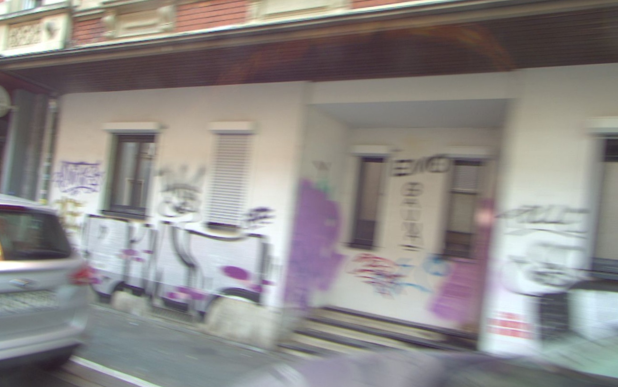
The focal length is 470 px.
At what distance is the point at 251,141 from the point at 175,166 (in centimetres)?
138

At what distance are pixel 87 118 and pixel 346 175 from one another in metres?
4.63

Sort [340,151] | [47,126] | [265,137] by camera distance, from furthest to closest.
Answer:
[47,126]
[340,151]
[265,137]

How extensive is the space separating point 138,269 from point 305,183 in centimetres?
297

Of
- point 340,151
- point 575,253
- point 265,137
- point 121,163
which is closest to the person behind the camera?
point 575,253

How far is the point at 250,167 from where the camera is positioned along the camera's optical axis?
641 centimetres

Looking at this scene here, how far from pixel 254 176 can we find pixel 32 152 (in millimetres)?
4741

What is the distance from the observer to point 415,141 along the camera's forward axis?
22.0 ft

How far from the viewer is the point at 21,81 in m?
7.65

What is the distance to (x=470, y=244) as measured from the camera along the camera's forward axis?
21.2ft

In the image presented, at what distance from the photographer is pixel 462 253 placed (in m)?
6.31

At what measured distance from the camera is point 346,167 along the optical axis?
6.98 metres

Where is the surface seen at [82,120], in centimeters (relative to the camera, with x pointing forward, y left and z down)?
(807, 394, -121)

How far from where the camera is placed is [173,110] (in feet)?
23.5

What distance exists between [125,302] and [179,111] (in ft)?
9.68

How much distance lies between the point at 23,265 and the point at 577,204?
4.93m

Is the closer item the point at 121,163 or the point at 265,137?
the point at 265,137

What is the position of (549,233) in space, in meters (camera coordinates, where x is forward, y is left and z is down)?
(4.77, -2.40, 0.39)

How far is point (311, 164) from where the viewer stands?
20.7 ft

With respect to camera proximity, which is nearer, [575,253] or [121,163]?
[575,253]

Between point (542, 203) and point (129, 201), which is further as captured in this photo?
point (129, 201)

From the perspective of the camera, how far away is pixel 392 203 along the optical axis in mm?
6730

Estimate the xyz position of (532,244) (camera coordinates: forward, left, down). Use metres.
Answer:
(4.81, -2.26, 0.50)
